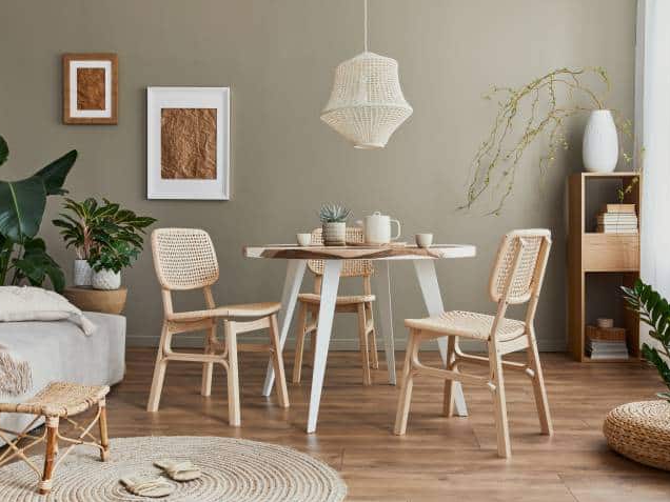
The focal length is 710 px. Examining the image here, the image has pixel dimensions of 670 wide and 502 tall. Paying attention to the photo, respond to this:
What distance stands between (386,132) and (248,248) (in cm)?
85

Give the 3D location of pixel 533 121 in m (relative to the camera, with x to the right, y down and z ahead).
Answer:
(1.28, -0.84, 4.57)

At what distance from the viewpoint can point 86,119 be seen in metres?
4.70

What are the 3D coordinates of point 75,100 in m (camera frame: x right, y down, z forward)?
(-1.71, -0.99, 4.71)

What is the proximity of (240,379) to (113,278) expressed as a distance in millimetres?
981

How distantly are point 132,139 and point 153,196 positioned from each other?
405 millimetres

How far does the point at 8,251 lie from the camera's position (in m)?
4.01

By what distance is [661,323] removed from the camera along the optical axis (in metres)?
2.06

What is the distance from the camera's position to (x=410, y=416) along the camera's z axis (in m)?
3.00

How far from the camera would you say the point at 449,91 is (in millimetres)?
4596

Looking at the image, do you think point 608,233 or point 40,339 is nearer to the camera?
point 40,339

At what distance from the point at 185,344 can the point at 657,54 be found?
341cm

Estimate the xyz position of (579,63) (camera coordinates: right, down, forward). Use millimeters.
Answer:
(1570, -1202, 4521)

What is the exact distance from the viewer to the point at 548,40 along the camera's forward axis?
4.53 meters

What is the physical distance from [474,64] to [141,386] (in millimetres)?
2842

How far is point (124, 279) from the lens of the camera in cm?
474

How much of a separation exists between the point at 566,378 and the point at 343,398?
1272 millimetres

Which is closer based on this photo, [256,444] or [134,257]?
[256,444]

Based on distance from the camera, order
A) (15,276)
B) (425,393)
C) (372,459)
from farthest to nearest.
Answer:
(15,276) → (425,393) → (372,459)

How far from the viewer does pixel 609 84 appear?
14.8 feet

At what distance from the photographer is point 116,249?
4062mm

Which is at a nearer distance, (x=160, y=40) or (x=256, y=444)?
(x=256, y=444)

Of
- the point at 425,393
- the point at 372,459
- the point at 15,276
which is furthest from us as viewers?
the point at 15,276
